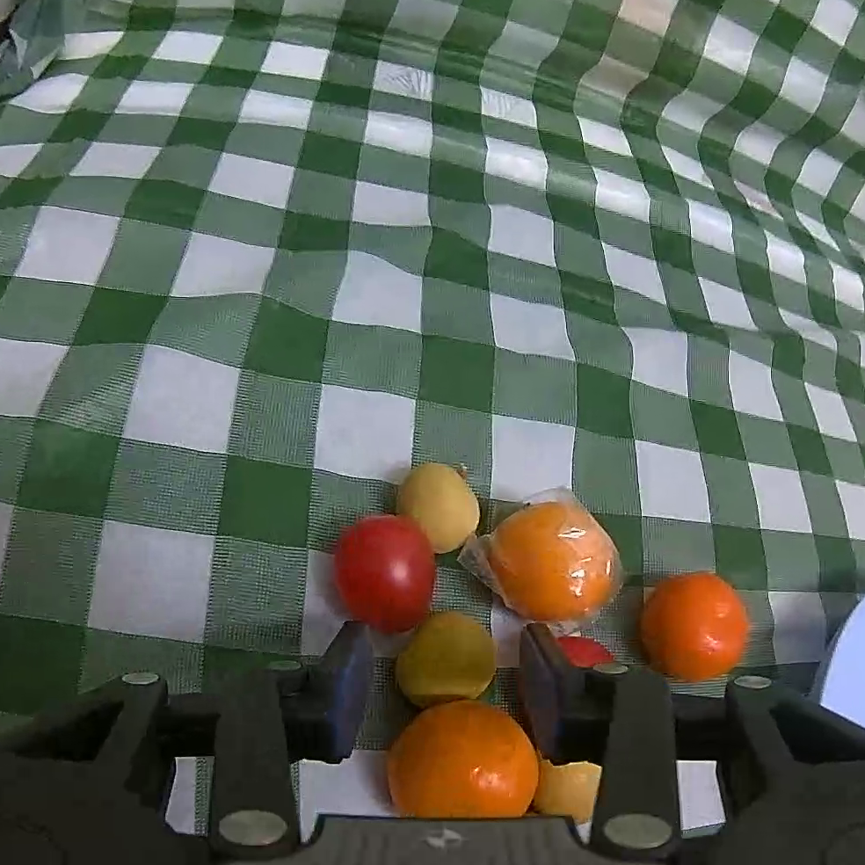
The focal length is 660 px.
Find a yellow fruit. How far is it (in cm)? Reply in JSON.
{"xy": [446, 658], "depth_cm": 16.9}
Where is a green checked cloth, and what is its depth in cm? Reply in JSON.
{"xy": [556, 263], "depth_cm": 28.1}
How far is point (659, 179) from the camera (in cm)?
34.3
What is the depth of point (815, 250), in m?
0.374
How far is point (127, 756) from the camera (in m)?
0.068
